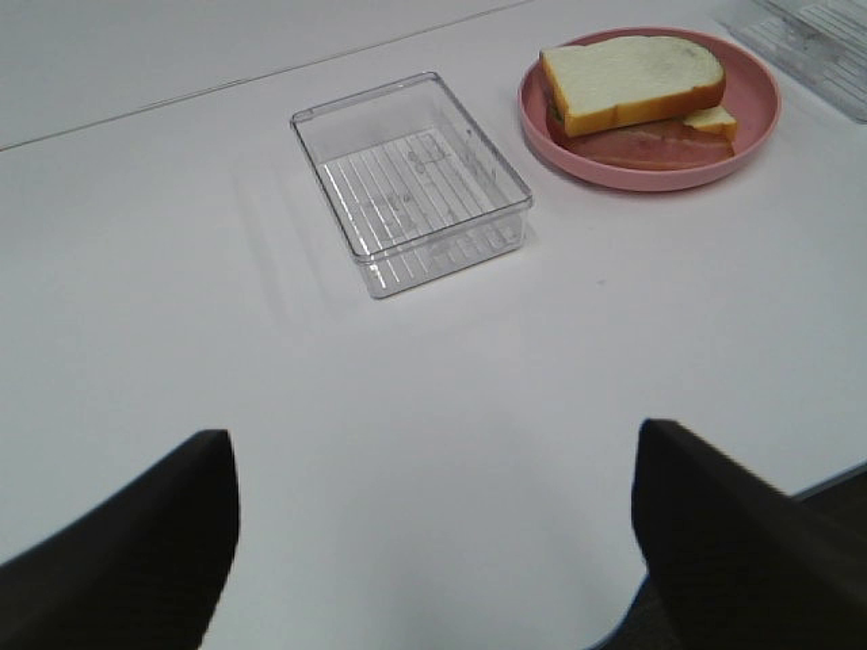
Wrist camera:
What does the bread located at (625, 80) measure lengthwise (cm)?
Approximately 13.4 centimetres.

need distance the plate located at (751, 98) to the bread located at (625, 80)
[cm]
Approximately 11.7 centimetres.

